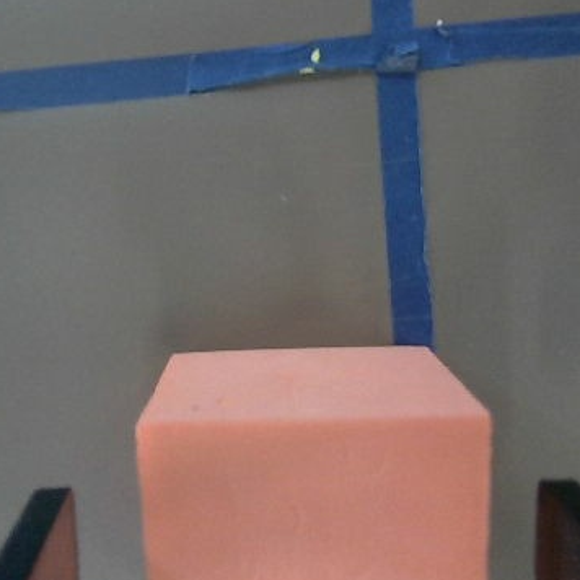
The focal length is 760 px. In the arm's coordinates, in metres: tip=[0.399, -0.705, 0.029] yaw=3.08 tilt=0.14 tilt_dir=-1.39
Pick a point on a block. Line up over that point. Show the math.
Block: pixel (315, 479)
Going straight down, the gripper lands at: (300, 501)
Offset right in the image ≈ 0.002 m
Offset up in the image ≈ 0.014 m
Image right, in the arm's axes = (cos(yaw), sin(yaw)) = (cos(3.08), sin(3.08)) = (-0.998, 0.062)
Image up, in the arm's axes = (-sin(yaw), cos(yaw)) = (-0.062, -0.998)
Move = offset right · image right + offset up · image up = 0.002 · (-0.998, 0.062) + 0.014 · (-0.062, -0.998) = (-0.003, -0.014) m
Goal = tip + move = (0.399, -0.705) + (-0.003, -0.014) = (0.396, -0.719) m
Length of the move = √((-0.003)² + (-0.014)²) = 0.014 m
Lined up before moving (within 0.02 m)? 0.014 < 0.02, so yes
